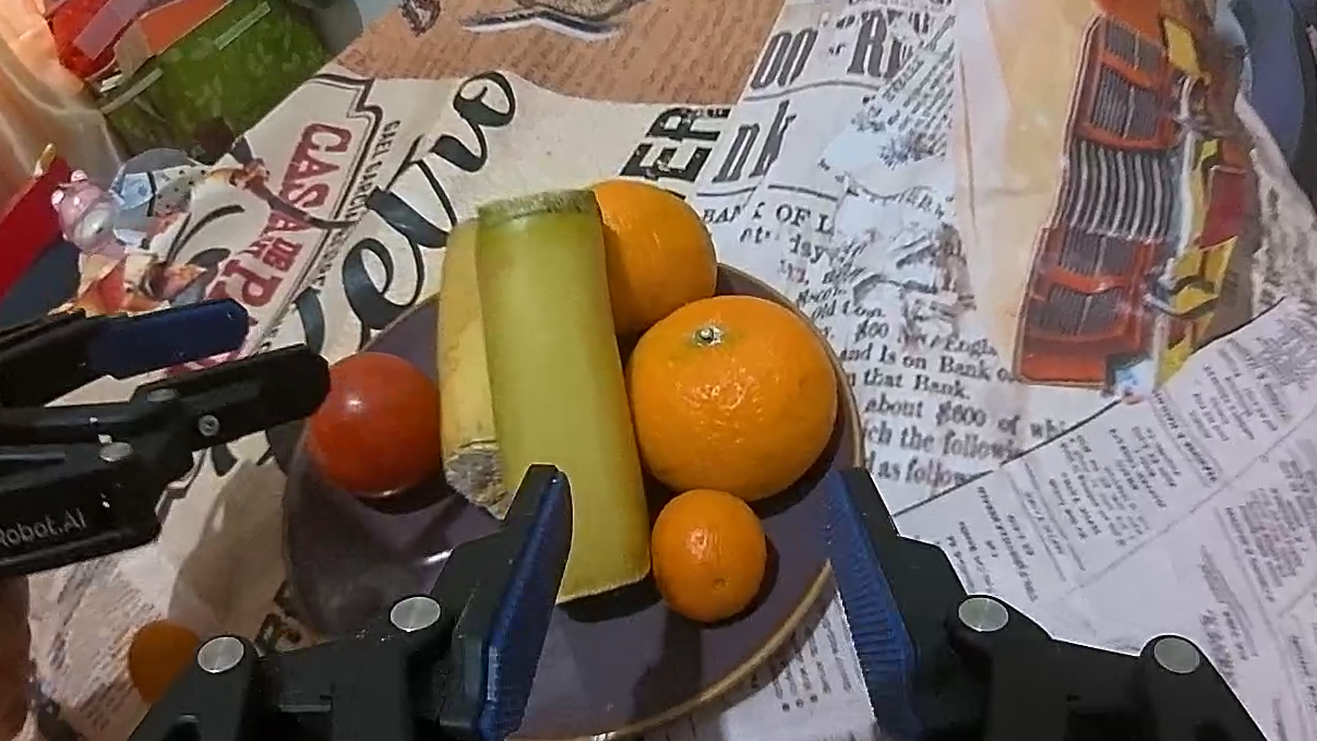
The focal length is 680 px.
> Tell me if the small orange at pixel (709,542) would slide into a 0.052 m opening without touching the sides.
yes
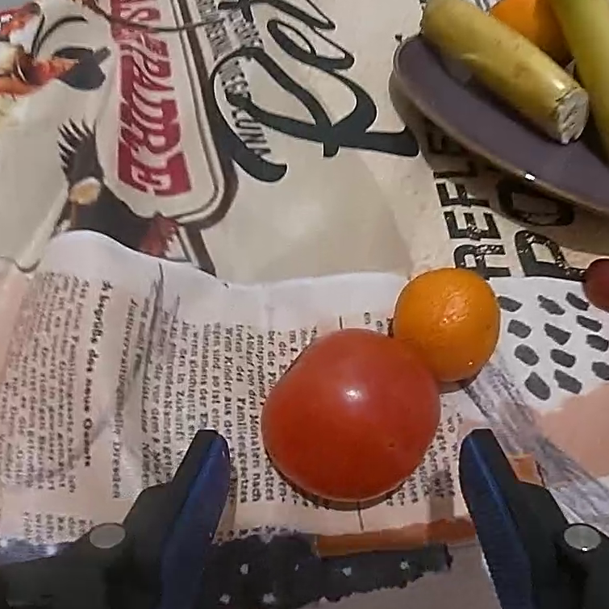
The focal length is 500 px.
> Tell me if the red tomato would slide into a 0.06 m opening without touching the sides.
yes
